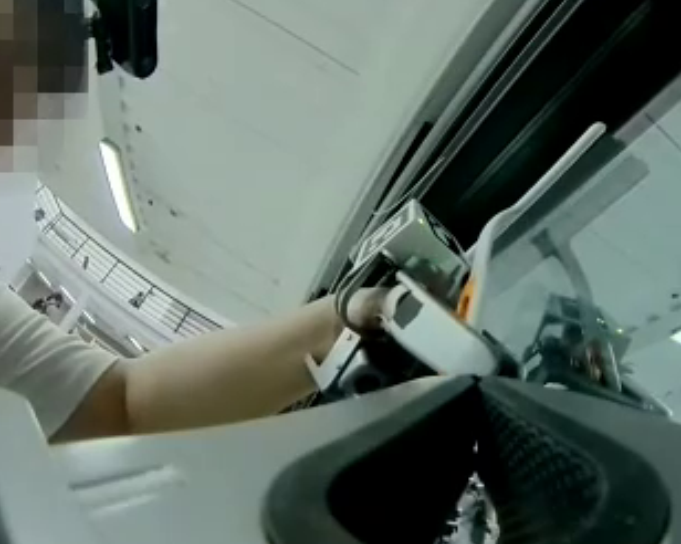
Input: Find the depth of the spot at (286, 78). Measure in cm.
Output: 171.5 centimeters from the camera.
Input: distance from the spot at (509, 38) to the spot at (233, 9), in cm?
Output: approx 182.6 centimeters
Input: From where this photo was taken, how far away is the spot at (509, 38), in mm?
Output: It's roughly 306 millimeters from the lens.
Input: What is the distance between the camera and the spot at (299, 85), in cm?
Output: That's 170.9 centimeters.
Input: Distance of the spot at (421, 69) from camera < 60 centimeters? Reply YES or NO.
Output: NO.
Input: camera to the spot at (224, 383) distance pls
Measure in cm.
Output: The camera is 29.7 centimeters from the spot at (224, 383).
